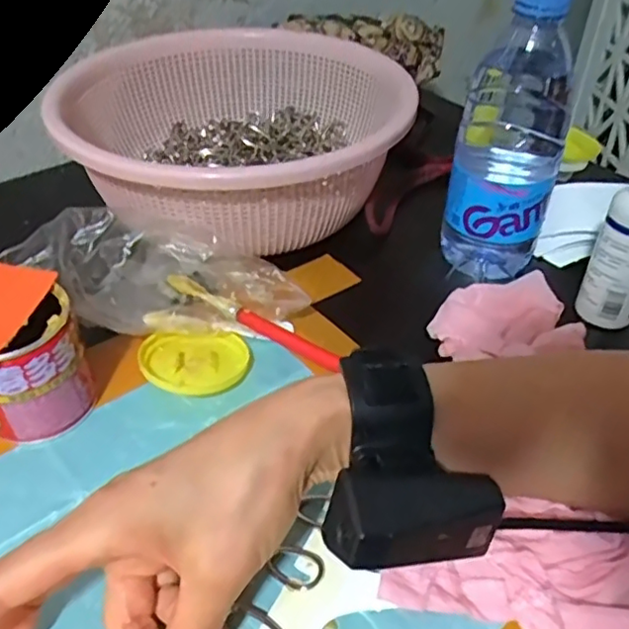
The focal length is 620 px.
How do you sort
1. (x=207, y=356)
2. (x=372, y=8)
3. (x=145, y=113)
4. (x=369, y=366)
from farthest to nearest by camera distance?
(x=372, y=8)
(x=145, y=113)
(x=207, y=356)
(x=369, y=366)

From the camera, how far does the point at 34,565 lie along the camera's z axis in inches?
8.71

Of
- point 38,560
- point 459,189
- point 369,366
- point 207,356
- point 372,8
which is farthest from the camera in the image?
point 372,8

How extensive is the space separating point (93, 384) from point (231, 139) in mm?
300

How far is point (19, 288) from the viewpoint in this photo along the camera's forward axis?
1.125 ft

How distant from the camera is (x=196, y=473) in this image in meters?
0.234

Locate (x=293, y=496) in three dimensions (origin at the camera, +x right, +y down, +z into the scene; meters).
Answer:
(-0.008, 0.073, 0.245)

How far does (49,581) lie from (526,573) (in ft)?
0.647

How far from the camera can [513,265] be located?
1.566 feet

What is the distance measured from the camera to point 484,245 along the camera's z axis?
456 mm

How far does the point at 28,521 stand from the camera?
0.316 metres

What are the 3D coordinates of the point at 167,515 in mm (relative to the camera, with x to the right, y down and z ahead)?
(-55, 75, 229)

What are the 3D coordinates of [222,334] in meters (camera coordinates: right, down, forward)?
(-0.061, 0.013, 0.409)

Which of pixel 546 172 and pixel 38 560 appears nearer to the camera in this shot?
pixel 38 560

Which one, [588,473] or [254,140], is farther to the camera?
[254,140]

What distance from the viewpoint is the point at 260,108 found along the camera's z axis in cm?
61.9

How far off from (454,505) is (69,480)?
208mm

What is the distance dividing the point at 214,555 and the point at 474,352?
0.214 meters

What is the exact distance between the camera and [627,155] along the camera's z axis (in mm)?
847

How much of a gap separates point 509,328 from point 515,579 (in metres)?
0.169

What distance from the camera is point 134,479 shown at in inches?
9.26

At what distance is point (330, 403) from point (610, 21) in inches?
32.29

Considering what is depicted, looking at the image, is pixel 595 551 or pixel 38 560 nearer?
pixel 38 560
